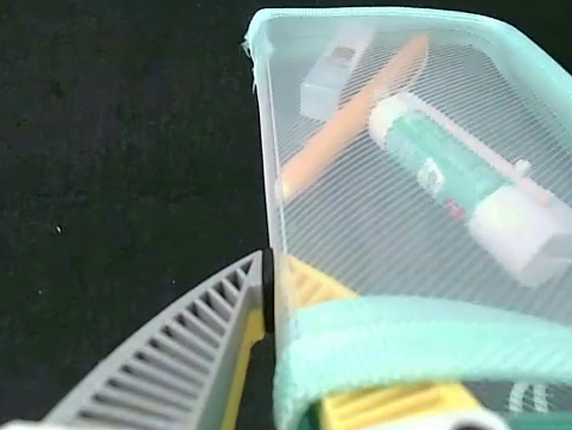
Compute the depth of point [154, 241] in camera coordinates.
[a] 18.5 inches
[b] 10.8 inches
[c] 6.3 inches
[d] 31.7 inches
b
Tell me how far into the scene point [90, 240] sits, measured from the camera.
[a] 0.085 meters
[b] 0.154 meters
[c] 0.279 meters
c
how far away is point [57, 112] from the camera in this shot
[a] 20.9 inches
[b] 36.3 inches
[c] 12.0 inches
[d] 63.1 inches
c
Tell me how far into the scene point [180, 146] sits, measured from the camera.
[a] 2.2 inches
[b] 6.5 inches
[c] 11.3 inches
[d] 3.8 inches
c
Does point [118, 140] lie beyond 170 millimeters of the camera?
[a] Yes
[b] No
a
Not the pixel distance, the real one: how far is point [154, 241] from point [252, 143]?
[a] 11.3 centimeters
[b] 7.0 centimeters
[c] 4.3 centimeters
b
